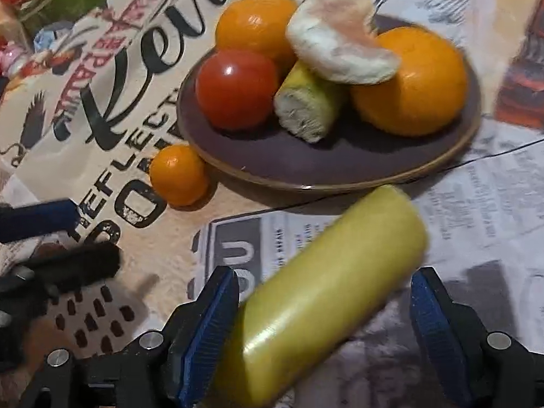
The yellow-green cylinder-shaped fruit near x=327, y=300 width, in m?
0.036 m.
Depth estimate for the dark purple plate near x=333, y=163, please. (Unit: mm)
172 mm.
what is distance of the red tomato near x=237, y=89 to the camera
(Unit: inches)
6.4 in.
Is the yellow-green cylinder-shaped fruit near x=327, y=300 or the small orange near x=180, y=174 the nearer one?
The yellow-green cylinder-shaped fruit.
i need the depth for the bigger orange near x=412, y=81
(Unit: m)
0.150 m.
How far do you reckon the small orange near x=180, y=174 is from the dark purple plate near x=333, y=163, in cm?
7.9 cm.
